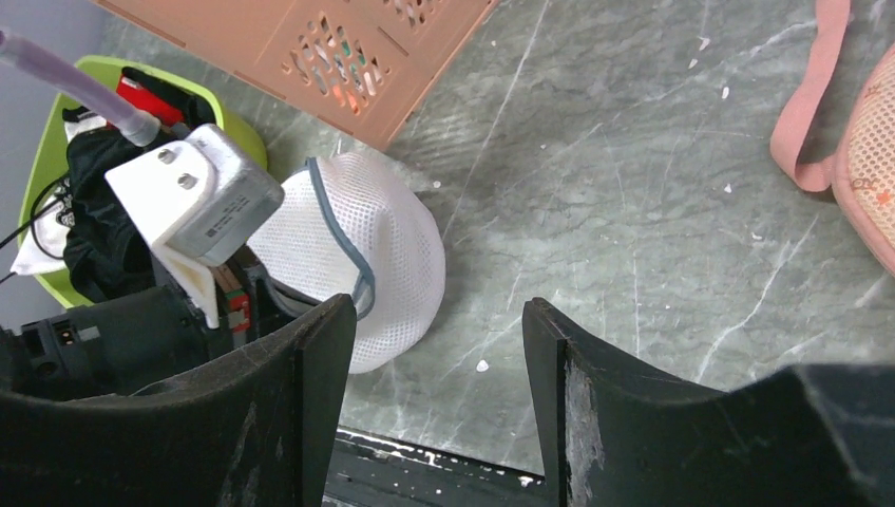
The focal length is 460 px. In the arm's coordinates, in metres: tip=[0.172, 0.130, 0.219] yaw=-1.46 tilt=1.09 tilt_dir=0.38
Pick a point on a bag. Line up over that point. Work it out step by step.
Bag: at (856, 169)
Going straight down, the gripper lands at: (580, 315)
Gap right in the picture ≈ 0.159 m
Gap up in the picture ≈ 0.075 m
Picture right, in the arm's axes = (cos(yaw), sin(yaw)) = (cos(-1.46), sin(-1.46)) = (0.111, -0.994)
Picture up, in the arm's axes = (-sin(yaw), cos(yaw)) = (0.994, 0.111)
Move = gap right × picture right + gap up × picture up = 0.159 × (0.111, -0.994) + 0.075 × (0.994, 0.111) = (0.092, -0.150) m
Target = tip + move = (0.172, 0.130) + (0.092, -0.150) = (0.264, -0.020) m
Length of the move = √(0.092² + (-0.150)²) = 0.176 m
Lined up to begin with (within 0.02 m)? 0.176 ≥ 0.02, so no
